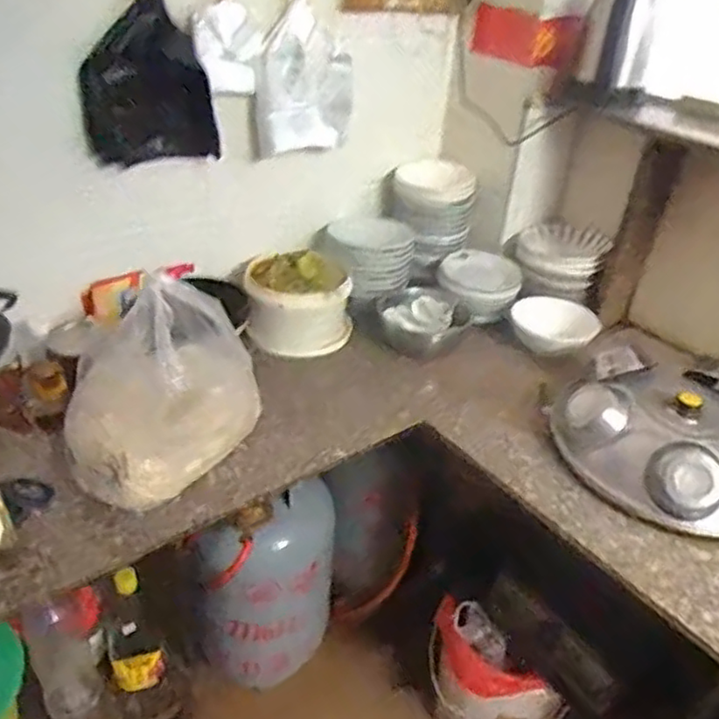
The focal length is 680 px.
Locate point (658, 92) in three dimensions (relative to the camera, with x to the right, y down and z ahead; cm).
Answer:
(56.5, -50.5, 129.2)

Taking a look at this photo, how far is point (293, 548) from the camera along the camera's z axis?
1.413 m

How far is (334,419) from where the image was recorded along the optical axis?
1168mm

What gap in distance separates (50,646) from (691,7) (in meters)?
1.570

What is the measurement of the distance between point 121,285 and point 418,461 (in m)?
0.720

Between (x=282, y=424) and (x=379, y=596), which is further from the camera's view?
(x=379, y=596)

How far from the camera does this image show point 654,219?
4.540ft

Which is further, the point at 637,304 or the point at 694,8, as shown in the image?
the point at 637,304

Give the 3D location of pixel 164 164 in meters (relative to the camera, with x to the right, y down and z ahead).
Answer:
(-0.348, -0.349, 1.221)

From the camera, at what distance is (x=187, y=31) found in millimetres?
1035

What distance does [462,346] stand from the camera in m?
1.349

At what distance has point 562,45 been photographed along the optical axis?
4.359ft

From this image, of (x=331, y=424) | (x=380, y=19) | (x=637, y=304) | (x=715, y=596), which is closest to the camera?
(x=715, y=596)

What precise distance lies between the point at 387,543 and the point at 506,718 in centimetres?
42.7

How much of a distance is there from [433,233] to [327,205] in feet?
0.845

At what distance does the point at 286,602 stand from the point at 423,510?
0.366m

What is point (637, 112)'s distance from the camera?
131.1 cm

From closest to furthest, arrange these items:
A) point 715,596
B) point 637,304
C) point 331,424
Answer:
point 715,596, point 331,424, point 637,304

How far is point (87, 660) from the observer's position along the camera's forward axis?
1157mm

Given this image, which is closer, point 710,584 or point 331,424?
point 710,584

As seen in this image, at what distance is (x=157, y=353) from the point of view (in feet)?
2.973

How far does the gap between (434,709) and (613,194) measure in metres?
1.149

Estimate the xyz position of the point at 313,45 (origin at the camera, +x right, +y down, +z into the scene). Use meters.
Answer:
(-0.077, -0.528, 1.147)
